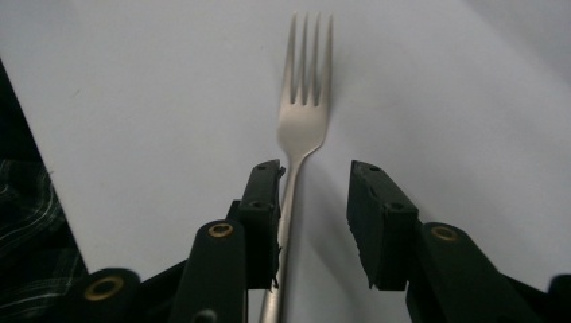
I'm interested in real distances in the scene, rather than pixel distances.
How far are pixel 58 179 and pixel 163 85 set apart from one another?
73mm

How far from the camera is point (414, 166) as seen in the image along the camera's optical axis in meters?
0.131

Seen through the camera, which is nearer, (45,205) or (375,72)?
(375,72)

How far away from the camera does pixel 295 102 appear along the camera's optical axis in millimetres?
146

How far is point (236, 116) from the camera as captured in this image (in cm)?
14.8

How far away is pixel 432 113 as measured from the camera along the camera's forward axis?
0.136 metres

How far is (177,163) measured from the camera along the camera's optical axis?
14.6cm

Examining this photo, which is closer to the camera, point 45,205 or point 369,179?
point 369,179

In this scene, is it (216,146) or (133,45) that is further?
(133,45)

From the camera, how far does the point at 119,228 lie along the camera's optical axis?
14.1cm

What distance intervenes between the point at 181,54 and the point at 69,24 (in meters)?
0.081

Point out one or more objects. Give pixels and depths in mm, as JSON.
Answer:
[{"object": "handle", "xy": [288, 202], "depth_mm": 133}]

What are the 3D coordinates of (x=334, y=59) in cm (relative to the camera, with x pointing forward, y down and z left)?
(15.0, -5.2, -2.5)

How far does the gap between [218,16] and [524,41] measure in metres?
0.157

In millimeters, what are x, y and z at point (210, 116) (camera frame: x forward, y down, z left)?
(150, -23, 38)

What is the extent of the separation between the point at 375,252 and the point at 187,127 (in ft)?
0.371

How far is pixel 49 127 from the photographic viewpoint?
6.36 inches

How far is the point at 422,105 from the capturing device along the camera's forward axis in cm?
13.8
